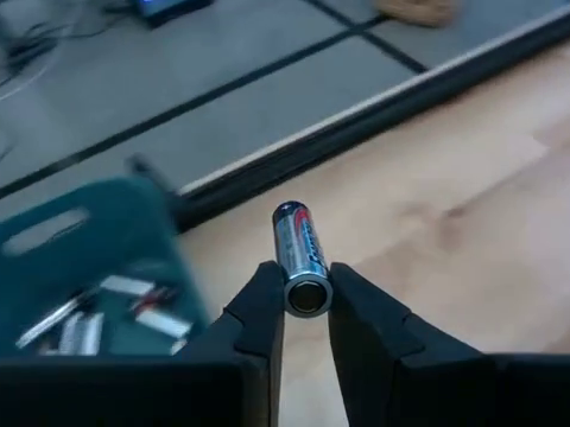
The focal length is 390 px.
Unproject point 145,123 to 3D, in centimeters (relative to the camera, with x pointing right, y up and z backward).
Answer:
(-63.3, 40.6, -172.0)

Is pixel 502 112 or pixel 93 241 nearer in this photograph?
pixel 93 241

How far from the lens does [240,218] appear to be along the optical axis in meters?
0.303

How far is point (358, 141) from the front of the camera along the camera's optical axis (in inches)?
13.31

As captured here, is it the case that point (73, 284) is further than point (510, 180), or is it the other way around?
point (510, 180)

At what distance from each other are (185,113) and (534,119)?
1.592 meters

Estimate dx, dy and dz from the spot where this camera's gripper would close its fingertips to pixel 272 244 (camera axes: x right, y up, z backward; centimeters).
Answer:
(-1.6, -0.3, -17.6)

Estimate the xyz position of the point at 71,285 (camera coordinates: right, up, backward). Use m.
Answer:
(-0.150, -0.051, -0.263)

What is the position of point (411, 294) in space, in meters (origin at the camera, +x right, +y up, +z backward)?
(0.083, -0.053, -0.255)

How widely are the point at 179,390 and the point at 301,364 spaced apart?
21.3cm

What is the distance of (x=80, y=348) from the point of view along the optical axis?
9.21 inches

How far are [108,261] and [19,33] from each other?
2891 millimetres

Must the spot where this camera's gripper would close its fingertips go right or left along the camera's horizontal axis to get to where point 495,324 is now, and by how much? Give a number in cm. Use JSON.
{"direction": "right", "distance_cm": 12.3}

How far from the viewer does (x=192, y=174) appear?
1498mm

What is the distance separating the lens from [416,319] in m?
0.073

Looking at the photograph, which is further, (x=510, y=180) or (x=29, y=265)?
(x=510, y=180)

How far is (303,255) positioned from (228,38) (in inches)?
87.66

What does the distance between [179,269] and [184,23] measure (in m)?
2.344

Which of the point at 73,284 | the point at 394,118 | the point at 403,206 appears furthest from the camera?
the point at 394,118

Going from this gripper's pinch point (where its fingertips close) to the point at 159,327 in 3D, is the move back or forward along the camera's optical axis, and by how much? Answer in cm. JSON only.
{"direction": "forward", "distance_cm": 13.4}

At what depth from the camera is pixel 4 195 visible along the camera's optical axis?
1.549 metres

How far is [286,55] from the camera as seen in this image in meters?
1.922

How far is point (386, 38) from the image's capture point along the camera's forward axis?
192.2 cm

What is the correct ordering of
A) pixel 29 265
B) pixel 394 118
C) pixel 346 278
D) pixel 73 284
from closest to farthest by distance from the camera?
pixel 346 278 → pixel 29 265 → pixel 73 284 → pixel 394 118

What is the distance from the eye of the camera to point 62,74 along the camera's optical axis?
205.6cm

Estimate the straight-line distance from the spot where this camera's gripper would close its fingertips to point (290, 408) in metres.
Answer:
0.143

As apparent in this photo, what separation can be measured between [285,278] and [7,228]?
0.207m
